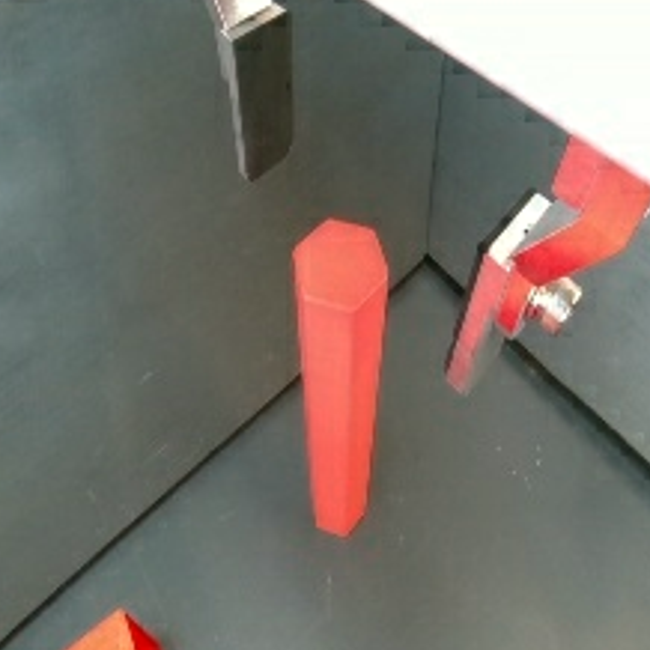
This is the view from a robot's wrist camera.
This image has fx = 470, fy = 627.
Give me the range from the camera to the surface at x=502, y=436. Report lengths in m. 0.29 meters or so.
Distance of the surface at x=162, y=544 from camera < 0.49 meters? Yes
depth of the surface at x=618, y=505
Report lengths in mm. Somewhere near 270 millimeters.
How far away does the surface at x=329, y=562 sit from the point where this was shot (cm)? Approximately 26 centimeters.
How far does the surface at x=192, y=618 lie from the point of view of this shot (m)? About 0.25 meters.
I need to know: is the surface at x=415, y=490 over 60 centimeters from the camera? No
